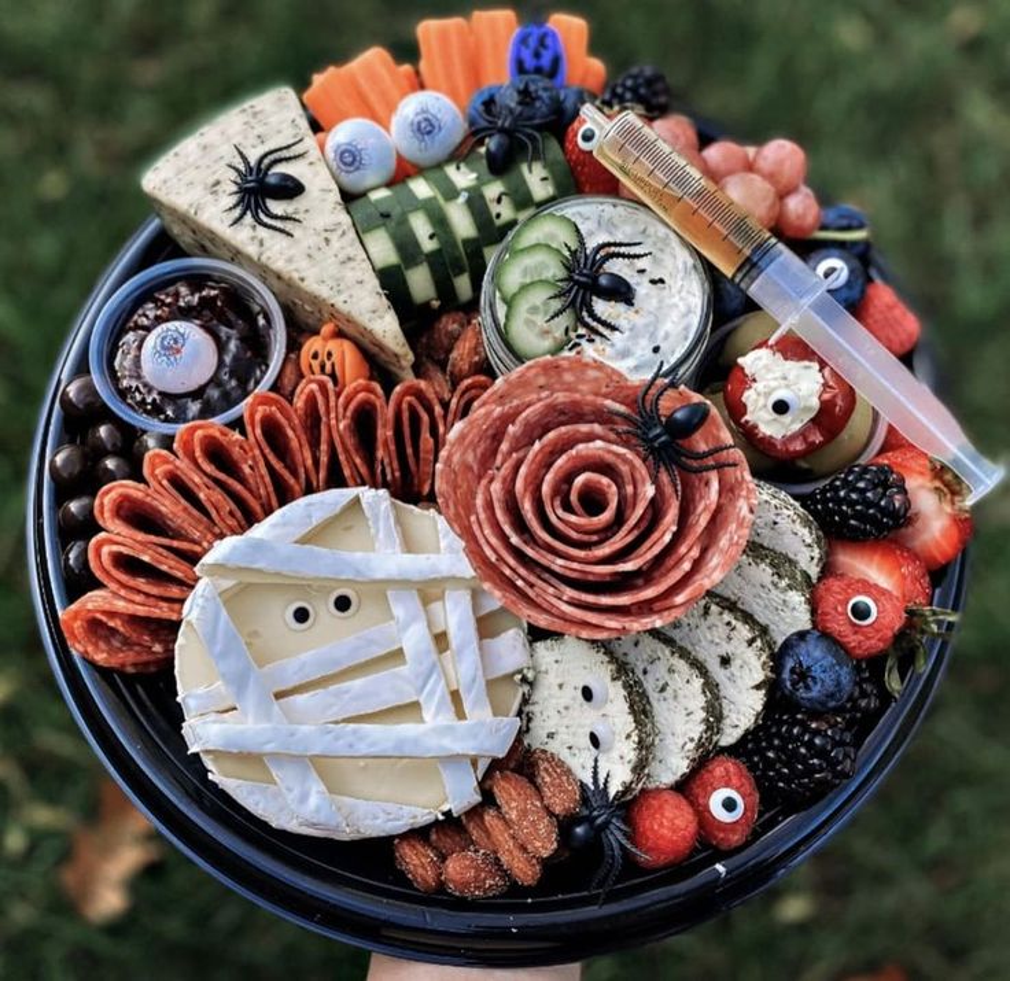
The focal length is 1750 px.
which of point (917, 346) and the black toy spider at (601, 830) does the camera see from farther away
[A] point (917, 346) [B] the black toy spider at (601, 830)
[A]
Estimate how far from the lens the herbed cheese wedge at (266, 253) is.
[A] 0.13 m [B] 0.21 m [C] 0.34 m [D] 0.55 m
[D]
Measure the plastic syringe at (782, 287) to the black toy spider at (601, 830), straight line.
[A] 0.06 m [B] 0.12 m [C] 0.18 m [D] 0.09 m
[C]
Estimate depth: the plastic syringe.
[A] 0.27 m [B] 0.55 m [C] 0.13 m [D] 0.06 m
[B]
Now find how far the clear plastic cup at (147, 290) is from the herbed cheese wedge at (266, 253). A rough figure will do.
0.05 m
please estimate depth for the clear plastic cup at (147, 290)
[A] 0.34 m [B] 1.66 m [C] 0.57 m [D] 0.98 m
[C]
Please tell me the depth of point (404, 534) as seen from the camera.
[A] 0.53 m [B] 0.19 m [C] 0.12 m [D] 0.32 m
[A]
